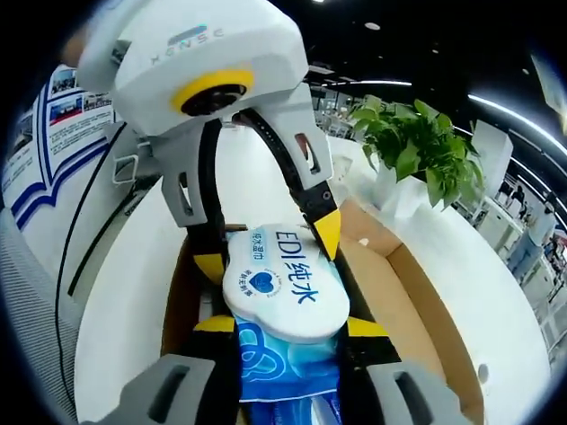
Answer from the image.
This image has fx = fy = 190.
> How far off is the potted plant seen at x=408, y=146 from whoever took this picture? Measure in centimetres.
Around 30.0 centimeters.
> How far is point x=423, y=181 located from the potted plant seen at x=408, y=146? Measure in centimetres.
Around 10.7 centimeters.
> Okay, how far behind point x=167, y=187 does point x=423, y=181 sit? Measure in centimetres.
Around 24.4 centimeters.
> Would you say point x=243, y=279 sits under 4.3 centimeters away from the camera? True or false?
False.
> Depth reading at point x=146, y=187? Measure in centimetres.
Around 152.7 centimeters.
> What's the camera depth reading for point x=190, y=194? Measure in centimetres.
Around 10.6 centimeters.
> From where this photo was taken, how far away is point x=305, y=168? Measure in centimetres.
Around 10.9 centimeters.
